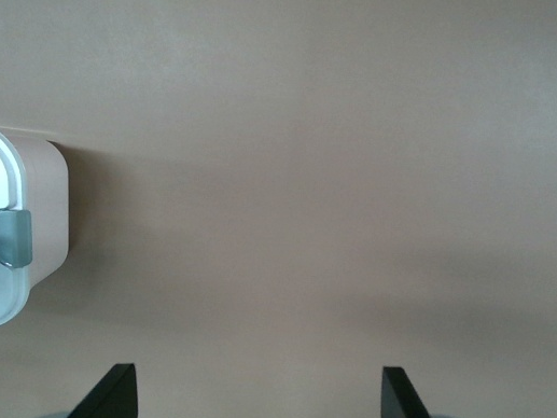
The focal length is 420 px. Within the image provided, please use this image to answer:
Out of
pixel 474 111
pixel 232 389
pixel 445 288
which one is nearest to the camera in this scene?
pixel 474 111

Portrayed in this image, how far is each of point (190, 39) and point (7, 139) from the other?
25.2cm

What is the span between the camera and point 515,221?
56.8 centimetres

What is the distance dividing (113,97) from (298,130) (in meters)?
0.258

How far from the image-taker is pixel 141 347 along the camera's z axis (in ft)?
2.120

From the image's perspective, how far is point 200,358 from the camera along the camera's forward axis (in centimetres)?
64.2

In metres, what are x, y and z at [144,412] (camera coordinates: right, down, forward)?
(-0.217, 0.330, 0.666)

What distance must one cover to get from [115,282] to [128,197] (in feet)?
0.437

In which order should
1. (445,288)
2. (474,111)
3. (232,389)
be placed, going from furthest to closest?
(232,389)
(445,288)
(474,111)

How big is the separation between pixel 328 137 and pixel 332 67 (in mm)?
90

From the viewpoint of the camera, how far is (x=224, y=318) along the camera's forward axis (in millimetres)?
627

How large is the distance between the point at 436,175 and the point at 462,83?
0.123m

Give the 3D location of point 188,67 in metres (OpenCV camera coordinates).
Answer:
(-0.120, -0.189, 0.567)

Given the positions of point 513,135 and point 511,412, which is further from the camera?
point 511,412

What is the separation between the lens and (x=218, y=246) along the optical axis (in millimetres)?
608

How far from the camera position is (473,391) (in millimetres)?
617

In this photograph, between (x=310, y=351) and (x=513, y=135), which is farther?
(x=310, y=351)

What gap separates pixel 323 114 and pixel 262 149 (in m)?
0.095

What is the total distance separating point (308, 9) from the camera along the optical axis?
0.542 meters

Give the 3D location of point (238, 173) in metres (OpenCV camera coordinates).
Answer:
(-0.055, -0.048, 0.587)

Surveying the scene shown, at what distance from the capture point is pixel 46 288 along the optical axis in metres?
0.640

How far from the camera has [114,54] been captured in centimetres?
57.1

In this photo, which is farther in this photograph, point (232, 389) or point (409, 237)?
point (232, 389)
